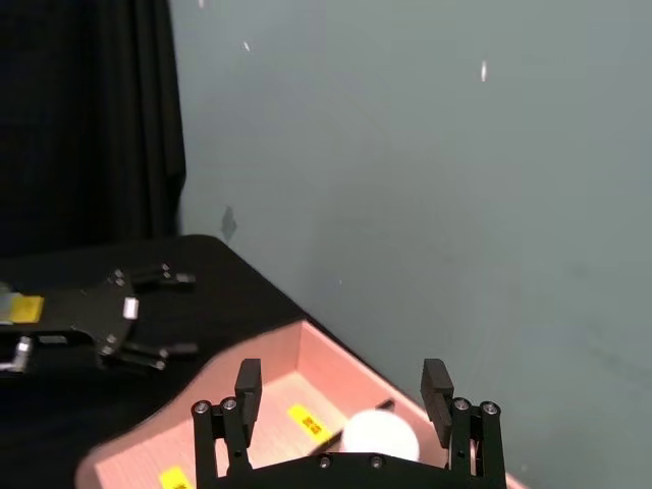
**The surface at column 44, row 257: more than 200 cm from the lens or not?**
no

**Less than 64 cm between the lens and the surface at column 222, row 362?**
yes

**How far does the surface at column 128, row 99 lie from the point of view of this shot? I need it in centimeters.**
The depth is 84.5 cm.

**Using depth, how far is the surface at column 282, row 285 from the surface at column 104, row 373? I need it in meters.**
About 0.303 m apart.

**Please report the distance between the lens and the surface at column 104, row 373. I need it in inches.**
Looks like 17.9 in.

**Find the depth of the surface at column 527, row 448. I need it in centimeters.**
37.8 cm from the camera.

